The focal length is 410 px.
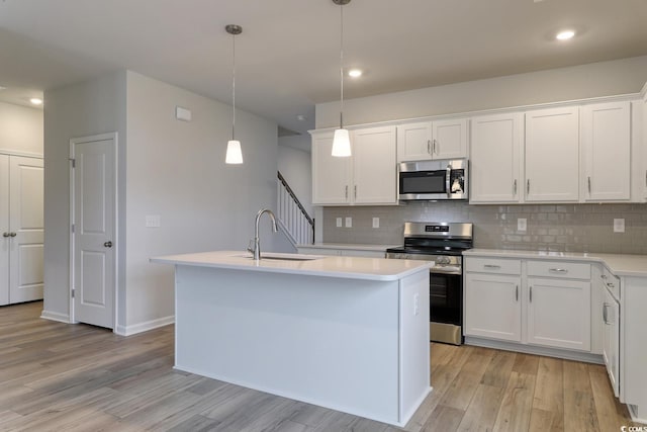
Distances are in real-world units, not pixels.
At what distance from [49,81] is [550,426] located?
5.61 metres

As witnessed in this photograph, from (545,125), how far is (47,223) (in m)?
5.62

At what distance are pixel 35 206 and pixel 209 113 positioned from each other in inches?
117

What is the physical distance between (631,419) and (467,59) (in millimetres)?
3022

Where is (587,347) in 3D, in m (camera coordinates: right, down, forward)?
(2.20, 1.10, 3.39)

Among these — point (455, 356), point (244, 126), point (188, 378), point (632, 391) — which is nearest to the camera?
point (632, 391)

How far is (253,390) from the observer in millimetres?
2891

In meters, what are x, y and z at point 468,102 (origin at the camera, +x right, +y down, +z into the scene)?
(1.57, -1.22, 4.40)

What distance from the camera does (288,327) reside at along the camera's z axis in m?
2.78

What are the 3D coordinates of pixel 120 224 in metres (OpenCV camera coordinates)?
(-2.10, 0.08, 4.21)

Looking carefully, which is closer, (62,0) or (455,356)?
(62,0)

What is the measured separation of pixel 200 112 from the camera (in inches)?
198

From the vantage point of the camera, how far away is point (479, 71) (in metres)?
4.07

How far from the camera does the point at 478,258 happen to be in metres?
3.83

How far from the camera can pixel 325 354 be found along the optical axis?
104 inches

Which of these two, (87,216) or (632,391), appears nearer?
(632,391)

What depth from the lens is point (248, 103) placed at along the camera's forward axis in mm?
5395

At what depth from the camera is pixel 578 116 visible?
3.68 metres

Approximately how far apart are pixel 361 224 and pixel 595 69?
287 centimetres

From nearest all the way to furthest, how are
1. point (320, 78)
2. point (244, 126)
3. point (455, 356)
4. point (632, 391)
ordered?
point (632, 391), point (455, 356), point (320, 78), point (244, 126)

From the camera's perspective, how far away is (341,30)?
3.21 metres

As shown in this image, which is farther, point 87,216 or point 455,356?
point 87,216

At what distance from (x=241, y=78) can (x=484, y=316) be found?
3439 mm
